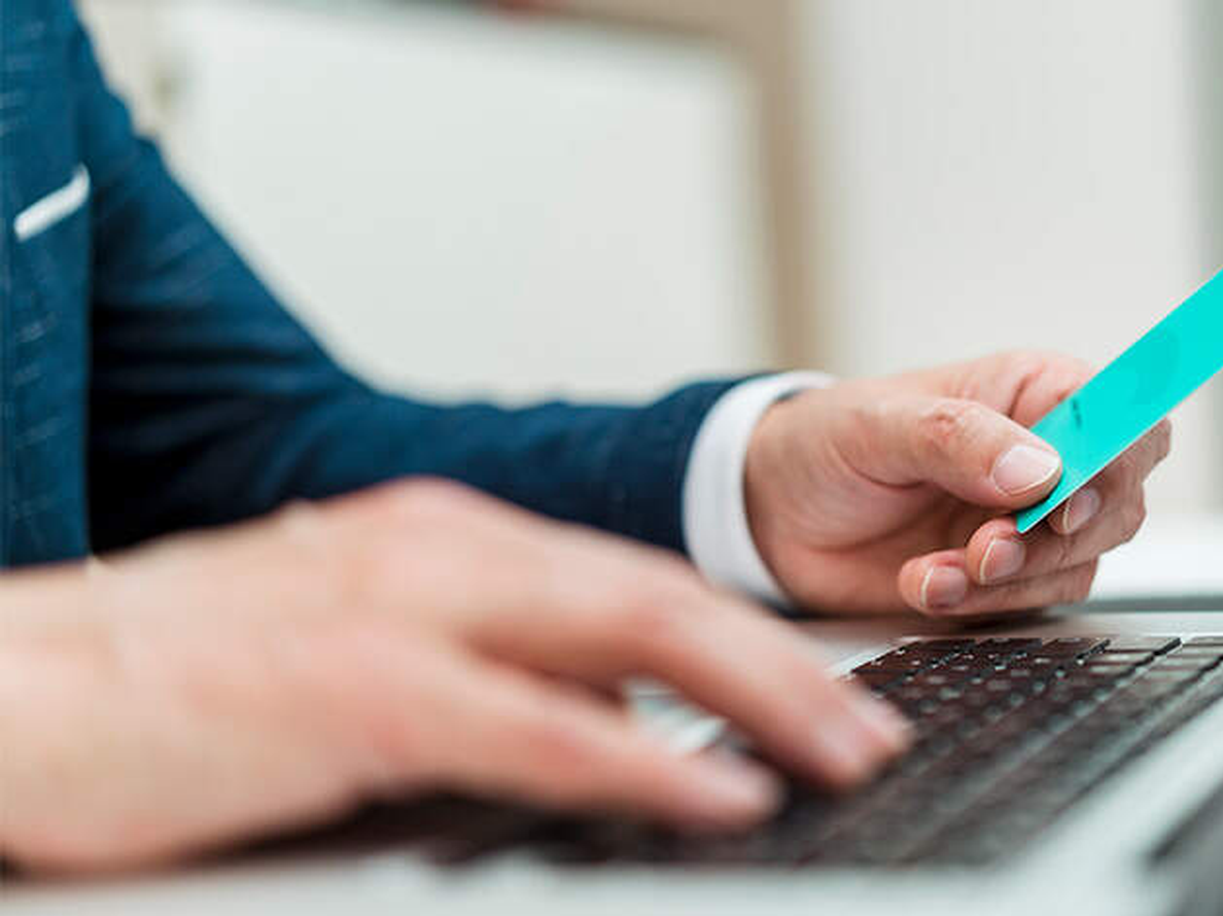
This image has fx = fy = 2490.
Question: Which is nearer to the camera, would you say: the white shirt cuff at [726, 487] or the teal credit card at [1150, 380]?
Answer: teal credit card

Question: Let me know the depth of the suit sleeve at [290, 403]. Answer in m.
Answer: 0.934

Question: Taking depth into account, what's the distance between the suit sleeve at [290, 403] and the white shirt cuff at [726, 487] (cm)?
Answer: 20.8

